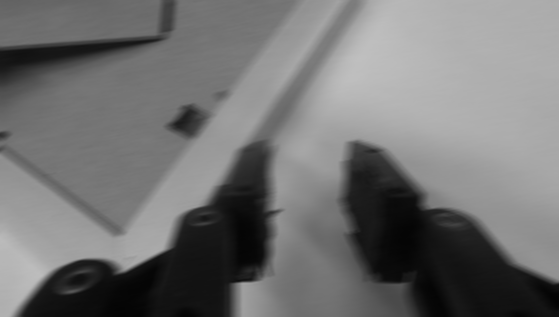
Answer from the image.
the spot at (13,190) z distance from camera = 13.0cm
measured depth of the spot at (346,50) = 17.6cm
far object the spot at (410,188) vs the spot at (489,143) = the spot at (489,143)
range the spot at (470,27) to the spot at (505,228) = 11.1cm
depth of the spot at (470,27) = 17.2cm
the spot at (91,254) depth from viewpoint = 10.1cm
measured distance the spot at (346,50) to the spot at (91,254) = 15.3cm
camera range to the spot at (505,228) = 12.3cm
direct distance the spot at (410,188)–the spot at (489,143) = 9.1cm
